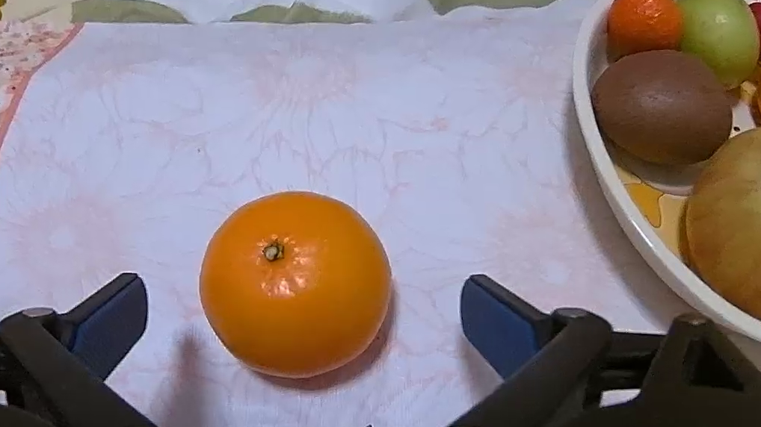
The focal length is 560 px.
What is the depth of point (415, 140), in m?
0.23
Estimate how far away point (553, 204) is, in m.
0.21
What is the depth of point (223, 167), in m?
0.23
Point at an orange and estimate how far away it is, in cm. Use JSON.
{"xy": [294, 275], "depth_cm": 15.2}
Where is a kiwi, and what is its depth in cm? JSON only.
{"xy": [664, 106], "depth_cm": 18.3}
